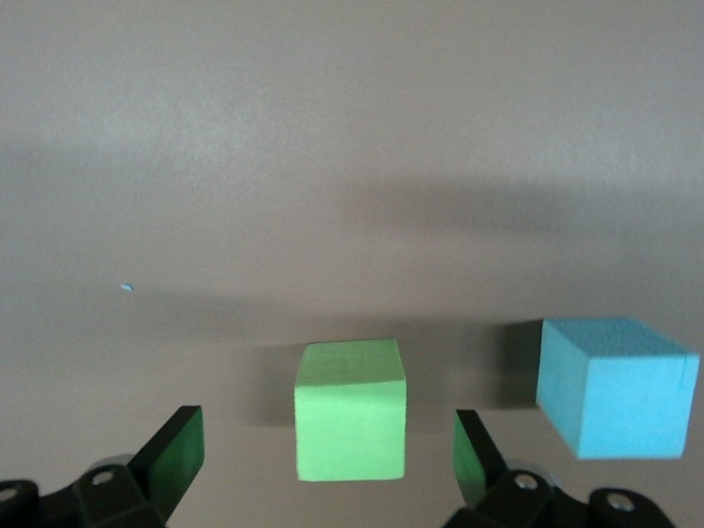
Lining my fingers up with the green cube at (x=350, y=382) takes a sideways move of 7 mm right.
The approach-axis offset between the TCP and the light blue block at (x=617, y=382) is 63 mm.
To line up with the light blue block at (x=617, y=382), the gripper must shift right.
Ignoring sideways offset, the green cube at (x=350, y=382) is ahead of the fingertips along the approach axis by 64 mm.
